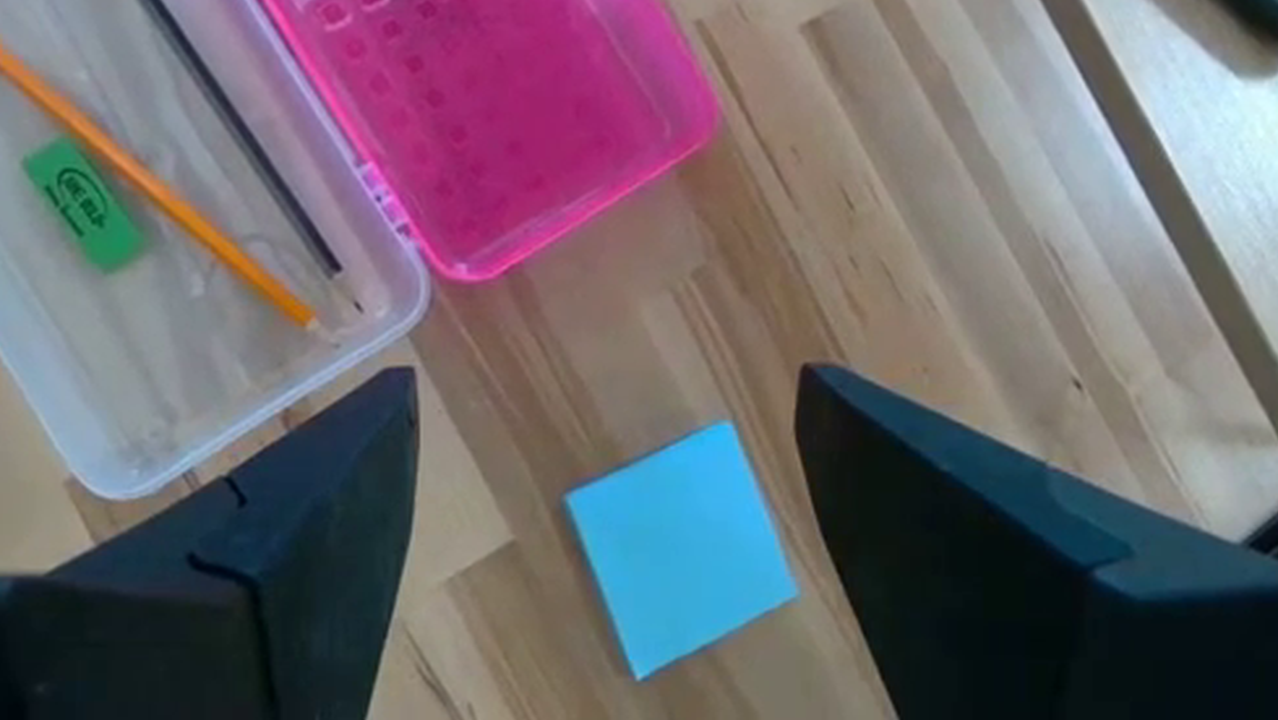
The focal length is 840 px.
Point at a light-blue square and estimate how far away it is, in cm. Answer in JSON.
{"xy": [679, 549], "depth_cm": 34.4}
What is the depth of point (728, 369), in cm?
36.1
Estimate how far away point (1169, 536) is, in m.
0.06
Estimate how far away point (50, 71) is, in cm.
31.6
